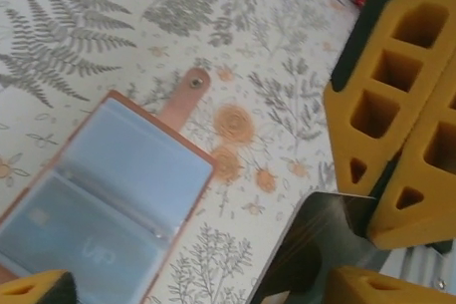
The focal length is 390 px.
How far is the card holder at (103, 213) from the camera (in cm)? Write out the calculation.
Physical size ≈ 10.1 cm
Opposite edges: (36, 177), (164, 260)
Size in the image = √((164 − 36)² + (260 − 177)²) = 153 px
Distance from the camera = focal length × physical size / size in the image = 390 × 10.1 / 153 = 25.7 cm
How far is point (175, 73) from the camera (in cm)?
34.5
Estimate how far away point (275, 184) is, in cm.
33.2
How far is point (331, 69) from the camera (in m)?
0.428
